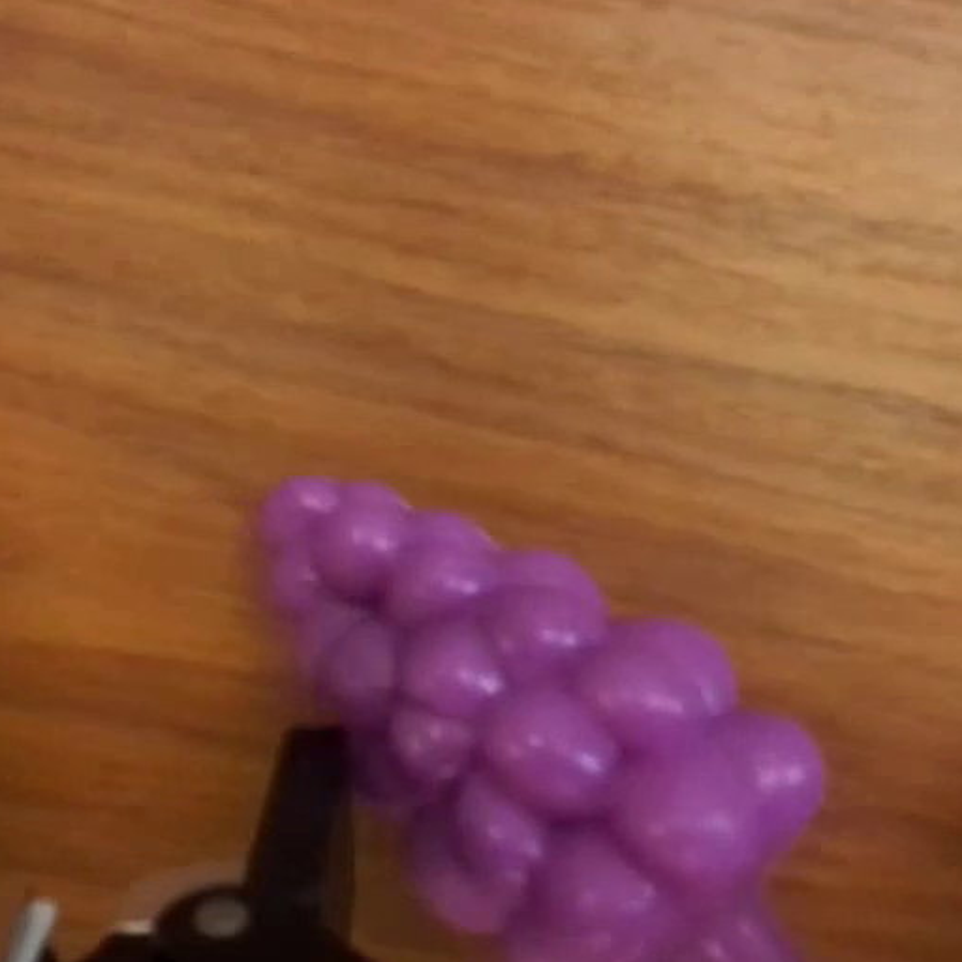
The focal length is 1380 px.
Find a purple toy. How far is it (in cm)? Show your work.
Pixel: (594, 795)
Endpoints: (414, 886), (678, 623)
Size in pixels = √((678 − 414)² + (886 − 623)²) = 373 px
True size ≈ 4.5 cm
Distance = focal length × true size ÷ size in pixels = 1380 × 4.5 ÷ 373 = 16.6 cm
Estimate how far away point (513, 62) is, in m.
0.180
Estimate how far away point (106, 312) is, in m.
0.184
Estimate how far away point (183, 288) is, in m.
0.183
